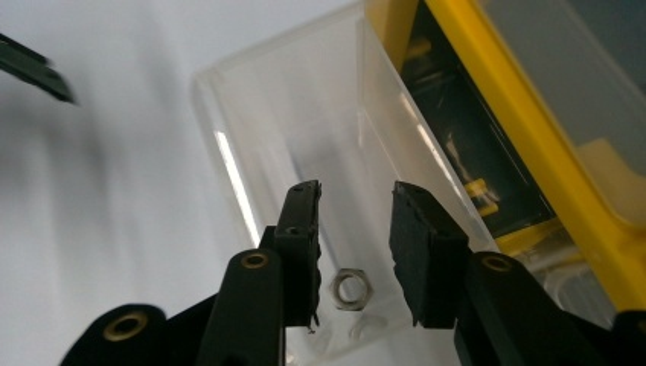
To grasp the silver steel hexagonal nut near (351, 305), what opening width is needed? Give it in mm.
I'd say 22 mm.
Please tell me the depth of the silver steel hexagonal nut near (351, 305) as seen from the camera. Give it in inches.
That's 6.8 in.
